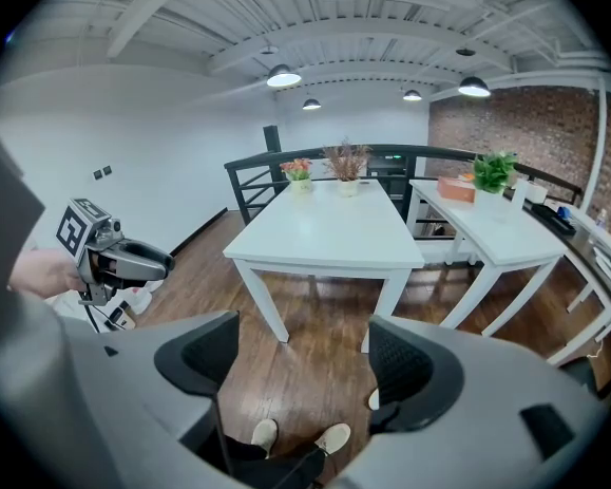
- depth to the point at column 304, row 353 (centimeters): 90.3
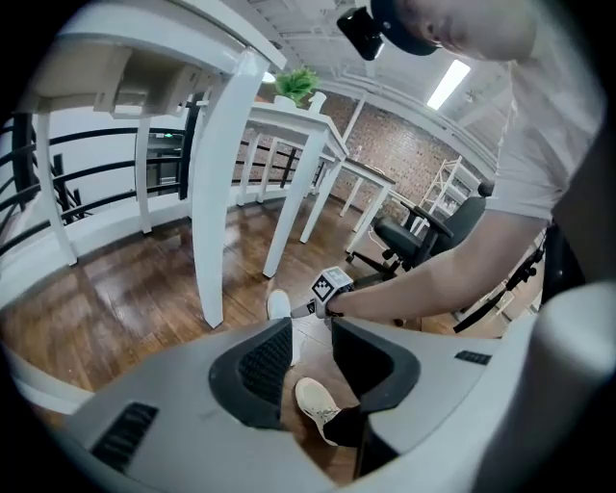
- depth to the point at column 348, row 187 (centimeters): 324.5
